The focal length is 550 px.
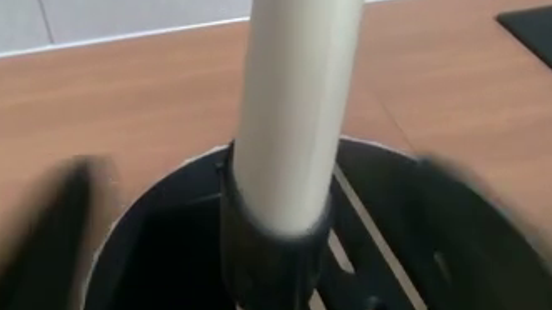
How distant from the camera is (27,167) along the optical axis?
46.6cm

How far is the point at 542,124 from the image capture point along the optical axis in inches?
18.66

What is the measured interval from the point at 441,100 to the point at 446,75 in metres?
0.042

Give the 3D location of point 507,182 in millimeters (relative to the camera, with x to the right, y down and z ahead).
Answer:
(169, 21, 421)

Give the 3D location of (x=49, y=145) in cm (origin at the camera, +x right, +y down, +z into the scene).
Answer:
(-21.2, -0.9, 49.0)

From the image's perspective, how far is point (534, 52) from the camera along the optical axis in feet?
1.837

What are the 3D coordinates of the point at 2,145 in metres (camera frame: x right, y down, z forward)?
(-0.255, -0.009, 0.485)

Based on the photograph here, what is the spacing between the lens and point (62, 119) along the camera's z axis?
51.8 centimetres

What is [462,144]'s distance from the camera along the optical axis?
1.470 ft

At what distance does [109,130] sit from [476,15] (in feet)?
1.320

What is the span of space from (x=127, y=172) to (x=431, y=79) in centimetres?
28.5

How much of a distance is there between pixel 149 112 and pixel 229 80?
0.302 ft

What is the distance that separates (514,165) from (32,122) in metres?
0.426

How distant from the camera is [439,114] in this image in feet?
1.563

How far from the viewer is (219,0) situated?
65.6cm

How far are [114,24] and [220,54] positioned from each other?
13.4 cm

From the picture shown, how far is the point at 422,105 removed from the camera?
1.586ft

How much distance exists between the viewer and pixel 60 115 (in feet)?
1.712
